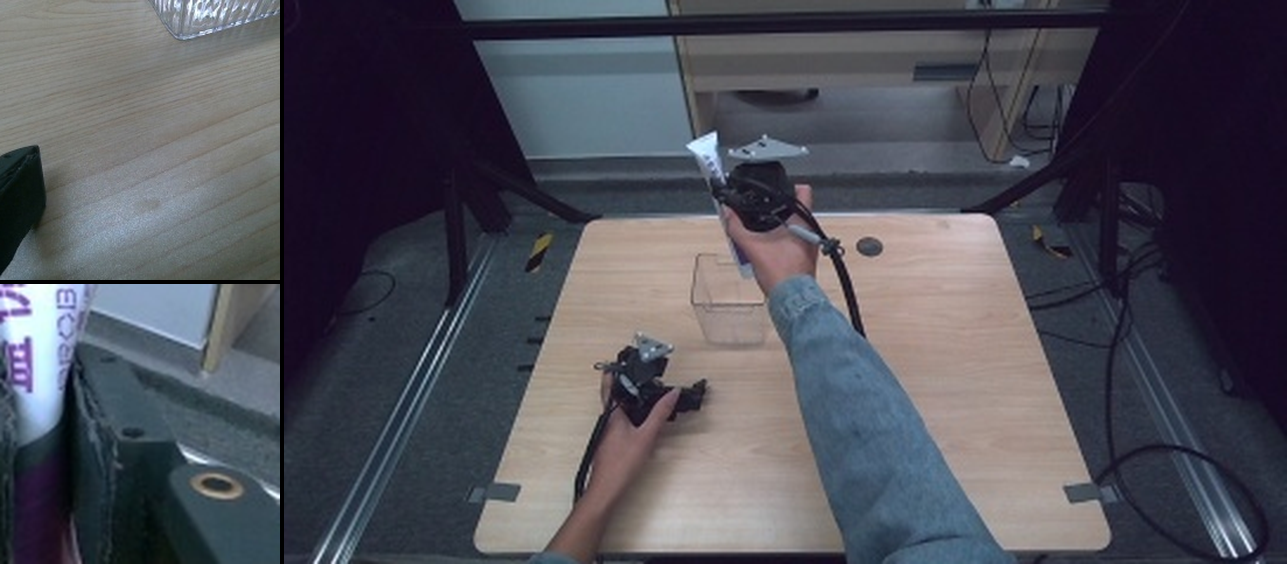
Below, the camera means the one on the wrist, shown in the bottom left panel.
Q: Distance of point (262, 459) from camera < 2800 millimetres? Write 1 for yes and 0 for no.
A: 1
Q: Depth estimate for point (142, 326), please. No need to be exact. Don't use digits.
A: One thousand five hundred fifty-eight millimetres.
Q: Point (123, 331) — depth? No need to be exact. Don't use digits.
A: One thousand five hundred eighty millimetres.
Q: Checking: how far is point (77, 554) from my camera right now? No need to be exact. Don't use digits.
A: One hundred four millimetres.
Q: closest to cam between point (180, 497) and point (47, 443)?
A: Point (180, 497).
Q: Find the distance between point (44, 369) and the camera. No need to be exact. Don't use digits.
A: Ninety millimetres.
